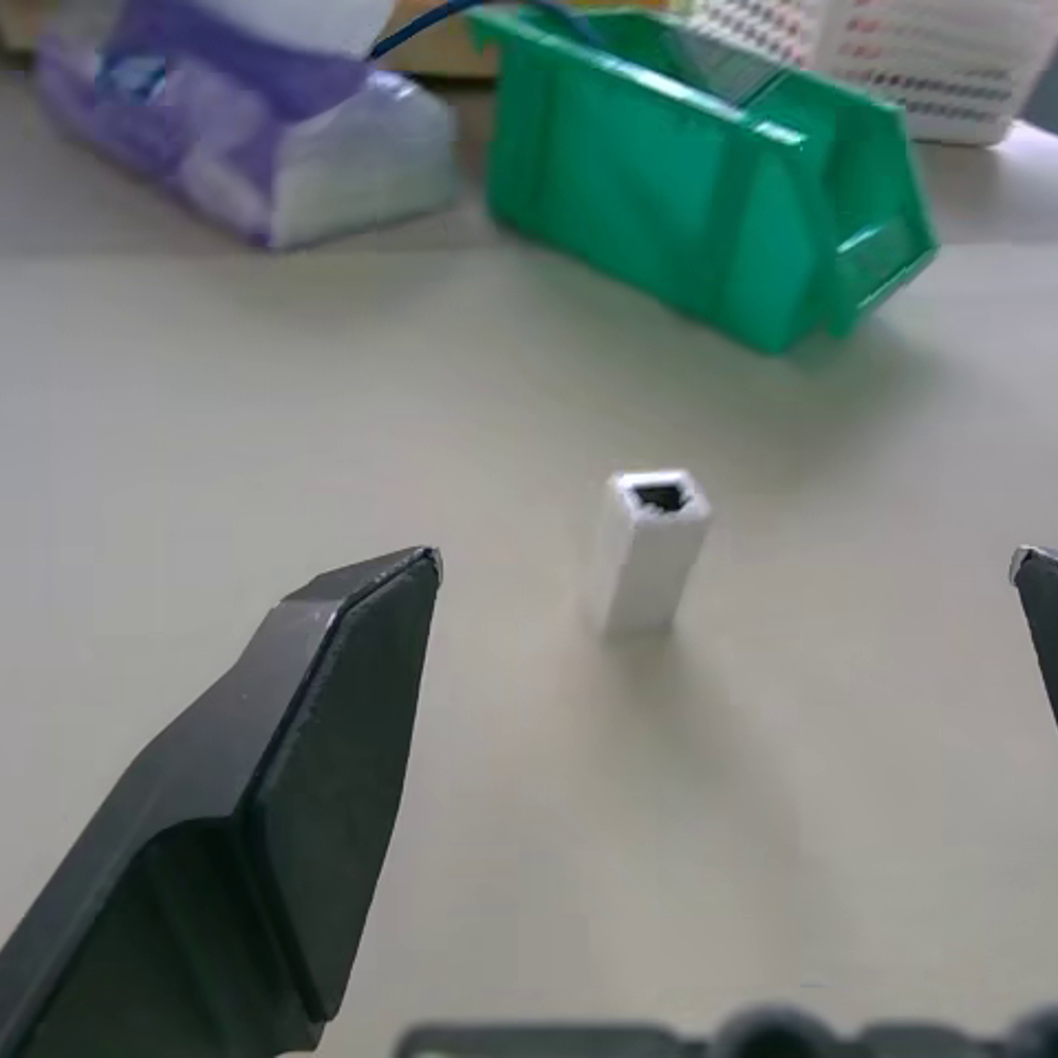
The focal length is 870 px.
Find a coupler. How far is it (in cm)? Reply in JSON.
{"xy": [655, 554], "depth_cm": 19.0}
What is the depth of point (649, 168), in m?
0.310
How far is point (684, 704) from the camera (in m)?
0.197
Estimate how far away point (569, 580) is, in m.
0.217
